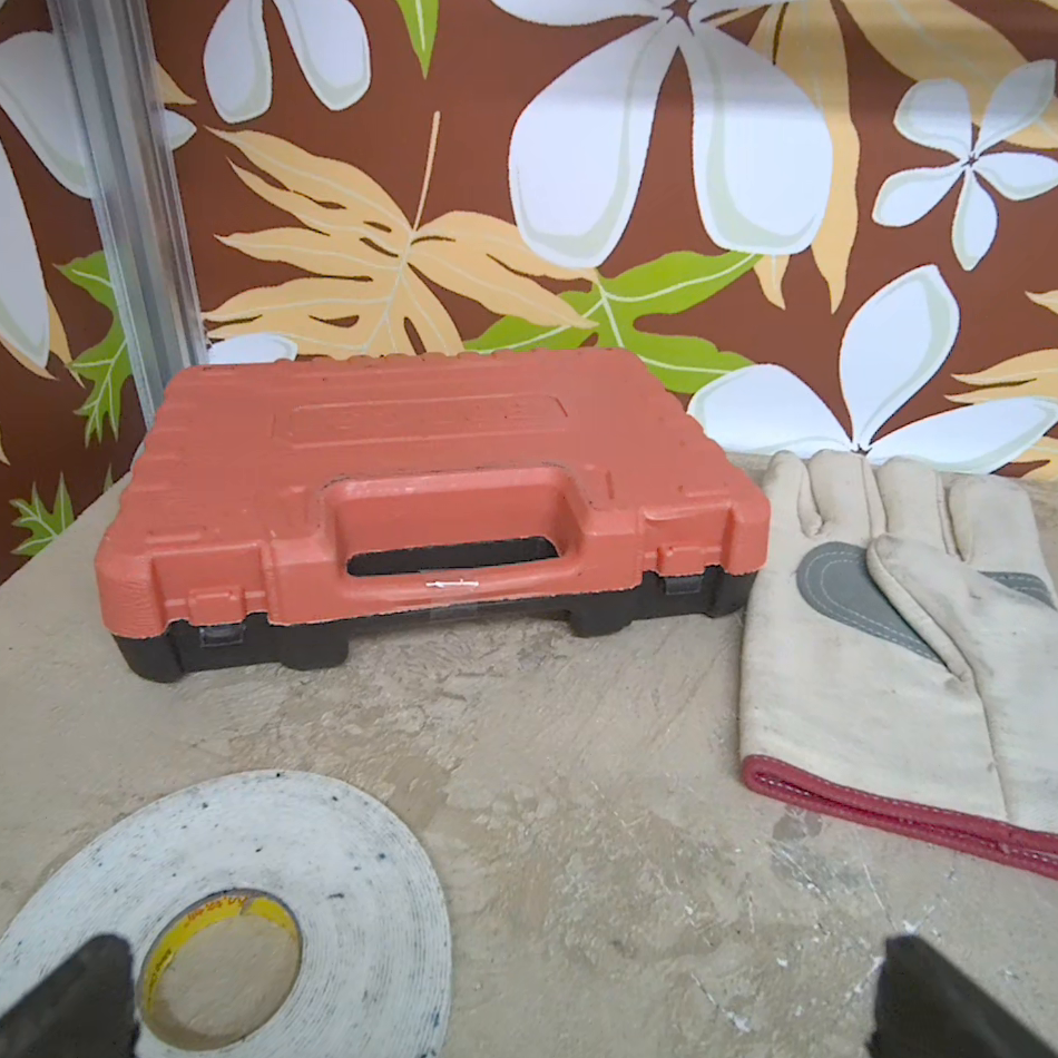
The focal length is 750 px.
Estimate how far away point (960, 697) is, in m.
0.281
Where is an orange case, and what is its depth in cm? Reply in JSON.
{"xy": [446, 470], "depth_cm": 31.2}
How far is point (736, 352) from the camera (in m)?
0.479
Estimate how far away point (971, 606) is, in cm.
31.7
